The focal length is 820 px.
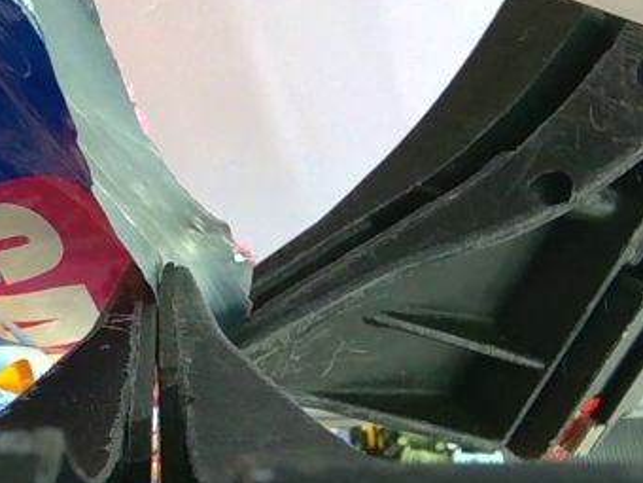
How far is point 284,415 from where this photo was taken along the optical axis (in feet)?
0.28

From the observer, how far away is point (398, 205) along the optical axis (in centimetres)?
18.3

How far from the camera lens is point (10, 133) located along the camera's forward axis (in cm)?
12.2

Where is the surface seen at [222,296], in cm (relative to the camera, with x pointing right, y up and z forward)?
(-2.0, -1.1, 16.0)

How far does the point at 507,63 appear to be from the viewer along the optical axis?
0.642 feet

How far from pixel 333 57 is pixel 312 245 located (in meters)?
0.48

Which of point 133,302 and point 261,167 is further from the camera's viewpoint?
point 261,167

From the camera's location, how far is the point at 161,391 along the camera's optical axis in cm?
8.9

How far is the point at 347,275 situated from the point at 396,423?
0.131ft

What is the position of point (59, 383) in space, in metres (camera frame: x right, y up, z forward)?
(-0.029, -0.016, 0.088)

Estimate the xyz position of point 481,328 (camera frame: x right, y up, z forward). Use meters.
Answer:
(0.035, -0.019, 0.196)

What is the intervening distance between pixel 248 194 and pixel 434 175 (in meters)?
0.56

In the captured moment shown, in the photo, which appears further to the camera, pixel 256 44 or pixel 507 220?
pixel 256 44

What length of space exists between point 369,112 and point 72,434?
2.026ft

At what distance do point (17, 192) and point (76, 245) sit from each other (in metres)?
0.02

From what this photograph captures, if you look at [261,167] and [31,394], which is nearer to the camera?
[31,394]

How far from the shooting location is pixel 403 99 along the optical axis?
664 millimetres

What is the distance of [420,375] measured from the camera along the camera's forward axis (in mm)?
196

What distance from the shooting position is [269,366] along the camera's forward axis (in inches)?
6.61

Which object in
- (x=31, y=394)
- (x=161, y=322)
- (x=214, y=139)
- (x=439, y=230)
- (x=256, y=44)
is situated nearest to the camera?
(x=31, y=394)

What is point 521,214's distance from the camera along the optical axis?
17.5 cm

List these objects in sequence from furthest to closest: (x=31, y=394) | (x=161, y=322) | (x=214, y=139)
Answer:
(x=214, y=139) → (x=161, y=322) → (x=31, y=394)

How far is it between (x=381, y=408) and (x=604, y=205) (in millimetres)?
65
